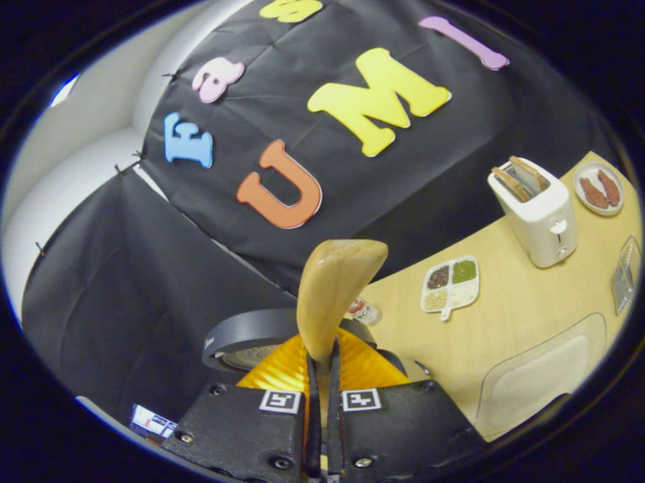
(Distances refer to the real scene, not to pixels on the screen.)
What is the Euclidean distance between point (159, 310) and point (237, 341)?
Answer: ~39.2 inches
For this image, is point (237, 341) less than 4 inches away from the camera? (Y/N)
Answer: N
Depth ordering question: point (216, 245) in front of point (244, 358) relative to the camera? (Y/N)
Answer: N
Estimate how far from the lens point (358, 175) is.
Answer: ~25.2 inches
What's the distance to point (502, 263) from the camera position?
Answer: ~15.3 inches
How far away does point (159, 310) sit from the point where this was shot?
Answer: ~31.4 inches
